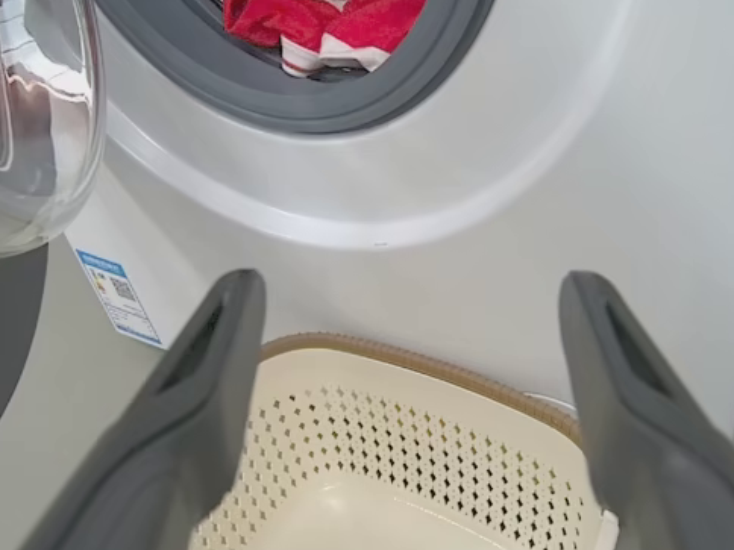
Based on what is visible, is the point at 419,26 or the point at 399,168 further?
the point at 399,168

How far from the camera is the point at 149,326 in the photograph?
74.5 cm

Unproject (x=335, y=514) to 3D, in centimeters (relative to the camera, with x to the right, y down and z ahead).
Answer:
(-2.6, 18.9, 62.0)

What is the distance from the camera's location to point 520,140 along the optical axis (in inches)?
15.79

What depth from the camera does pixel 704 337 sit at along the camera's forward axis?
40.7 centimetres

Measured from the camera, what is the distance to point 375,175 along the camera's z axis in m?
0.48

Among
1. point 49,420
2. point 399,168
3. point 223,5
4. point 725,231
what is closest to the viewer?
point 725,231

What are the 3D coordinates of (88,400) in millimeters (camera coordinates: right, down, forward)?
(-278, 124, 765)

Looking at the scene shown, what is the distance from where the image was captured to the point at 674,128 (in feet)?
1.10

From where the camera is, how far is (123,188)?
0.61m

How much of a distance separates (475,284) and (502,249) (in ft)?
0.13

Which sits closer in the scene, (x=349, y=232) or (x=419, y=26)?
(x=419, y=26)

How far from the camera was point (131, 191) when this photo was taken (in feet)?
2.01

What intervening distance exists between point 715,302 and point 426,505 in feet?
0.99

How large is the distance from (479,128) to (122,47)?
0.28m

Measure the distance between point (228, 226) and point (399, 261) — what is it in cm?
15.2

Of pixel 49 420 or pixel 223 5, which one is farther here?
pixel 49 420

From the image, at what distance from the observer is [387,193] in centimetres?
48.8

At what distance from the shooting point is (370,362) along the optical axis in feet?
1.86

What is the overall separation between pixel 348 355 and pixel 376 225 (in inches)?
4.69

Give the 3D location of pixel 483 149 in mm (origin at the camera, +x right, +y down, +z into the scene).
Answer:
(66, -73, 424)

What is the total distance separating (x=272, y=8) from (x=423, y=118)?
16.7cm

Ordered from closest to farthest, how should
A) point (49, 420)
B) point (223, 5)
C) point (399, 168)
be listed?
point (399, 168), point (223, 5), point (49, 420)
